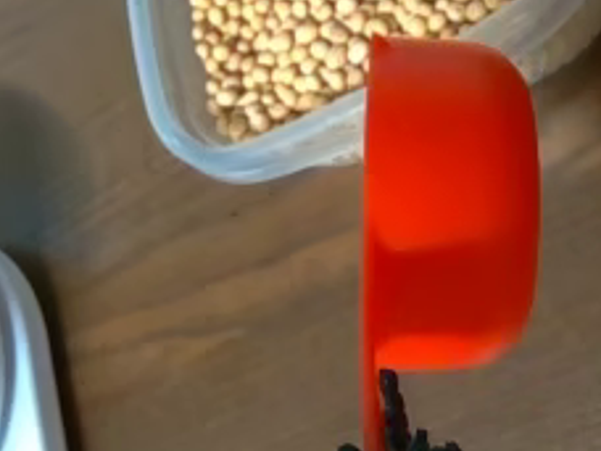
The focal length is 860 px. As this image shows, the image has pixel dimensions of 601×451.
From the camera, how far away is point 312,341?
1.058 ft

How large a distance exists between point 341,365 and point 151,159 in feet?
0.44

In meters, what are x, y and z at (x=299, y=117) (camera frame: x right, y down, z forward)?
(0.000, -0.035, 0.277)

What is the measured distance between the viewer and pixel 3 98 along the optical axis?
17.93 inches

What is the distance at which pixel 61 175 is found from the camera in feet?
1.38

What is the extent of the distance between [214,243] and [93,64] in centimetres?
12.3

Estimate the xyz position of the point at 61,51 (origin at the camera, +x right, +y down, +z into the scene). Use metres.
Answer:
(-0.117, -0.086, 0.435)

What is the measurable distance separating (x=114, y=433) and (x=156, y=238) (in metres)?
0.09

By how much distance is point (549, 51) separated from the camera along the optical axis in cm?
26.2

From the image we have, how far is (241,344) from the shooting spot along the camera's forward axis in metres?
0.34

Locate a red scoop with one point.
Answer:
(449, 204)

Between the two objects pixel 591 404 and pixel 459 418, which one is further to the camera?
pixel 459 418

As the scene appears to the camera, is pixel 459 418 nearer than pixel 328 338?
Yes

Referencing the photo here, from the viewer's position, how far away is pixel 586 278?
10.53 inches

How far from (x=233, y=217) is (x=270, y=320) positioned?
47mm

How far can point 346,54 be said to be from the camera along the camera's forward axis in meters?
0.27

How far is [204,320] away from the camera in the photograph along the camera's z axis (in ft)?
1.16
